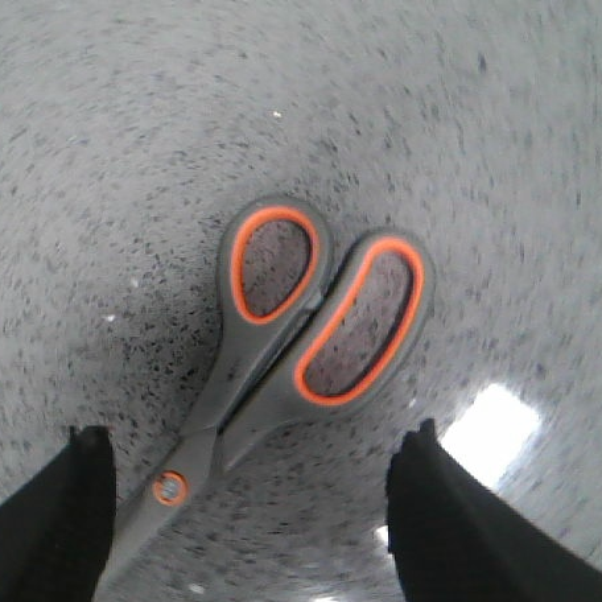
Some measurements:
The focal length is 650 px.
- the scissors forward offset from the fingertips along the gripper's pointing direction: 100 mm
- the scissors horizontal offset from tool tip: 2 mm right
